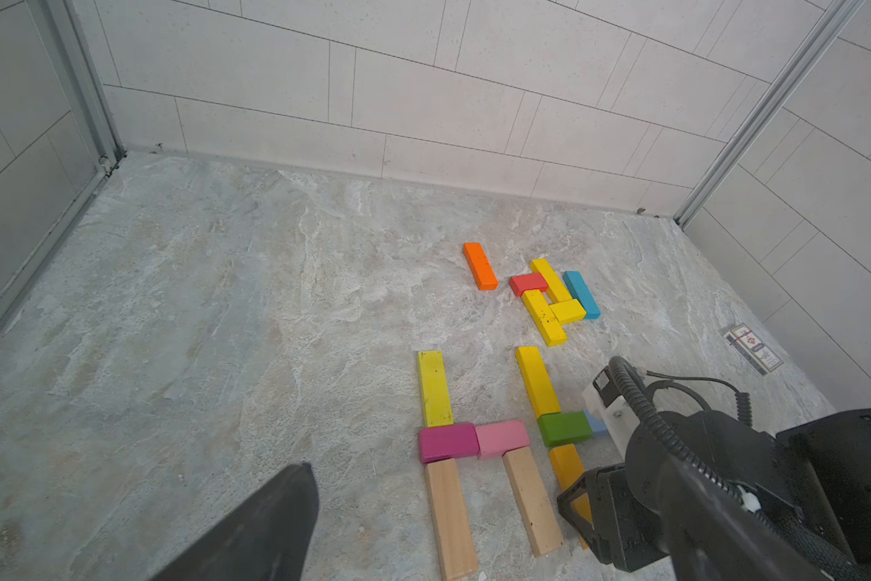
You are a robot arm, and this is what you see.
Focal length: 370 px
[request] What is the distance that the fingertips are from the green block @ x=565, y=427, in inches? Just the number.
[reply] 14.5
